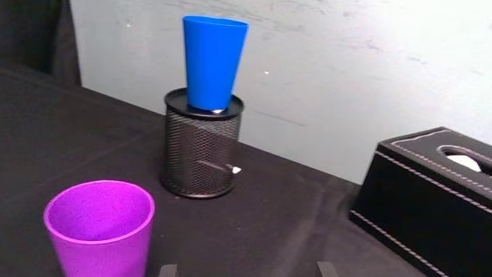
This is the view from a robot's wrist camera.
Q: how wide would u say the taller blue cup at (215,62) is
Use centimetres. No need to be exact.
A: 5 centimetres
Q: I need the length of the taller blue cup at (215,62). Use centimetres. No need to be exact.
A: 10 centimetres
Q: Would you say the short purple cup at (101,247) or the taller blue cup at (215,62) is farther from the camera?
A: the taller blue cup
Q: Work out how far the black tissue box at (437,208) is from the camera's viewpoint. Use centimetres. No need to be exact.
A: 29 centimetres
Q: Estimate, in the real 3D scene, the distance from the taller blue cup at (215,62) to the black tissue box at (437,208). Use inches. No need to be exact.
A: 9 inches
